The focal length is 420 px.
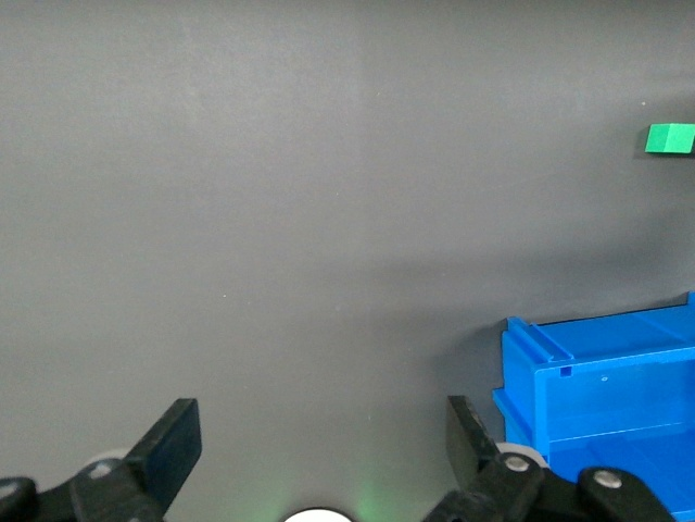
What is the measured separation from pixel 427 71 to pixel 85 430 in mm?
713

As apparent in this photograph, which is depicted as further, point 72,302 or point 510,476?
point 72,302

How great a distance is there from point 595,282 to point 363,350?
1.150 ft

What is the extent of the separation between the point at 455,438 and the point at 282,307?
47.7cm

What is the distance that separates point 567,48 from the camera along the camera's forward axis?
52.4cm

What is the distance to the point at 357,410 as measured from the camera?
644 mm

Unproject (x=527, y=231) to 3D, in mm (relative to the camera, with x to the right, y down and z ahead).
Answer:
(244, -48, 581)

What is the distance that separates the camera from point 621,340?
523mm

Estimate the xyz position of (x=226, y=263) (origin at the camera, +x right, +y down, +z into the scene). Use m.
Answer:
(-0.171, -0.003, 0.580)

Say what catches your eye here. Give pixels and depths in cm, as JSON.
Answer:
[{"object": "green cube", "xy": [668, 138], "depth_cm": 53.2}]

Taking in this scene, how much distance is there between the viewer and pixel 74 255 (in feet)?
1.87

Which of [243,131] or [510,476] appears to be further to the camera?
[243,131]

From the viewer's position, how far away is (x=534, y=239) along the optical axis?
58.5 cm

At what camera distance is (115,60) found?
20.08 inches

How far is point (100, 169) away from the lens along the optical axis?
54.2 cm

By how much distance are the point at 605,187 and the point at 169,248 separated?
59.9cm

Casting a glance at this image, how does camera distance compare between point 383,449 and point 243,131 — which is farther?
point 383,449

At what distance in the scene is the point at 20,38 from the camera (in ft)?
1.64
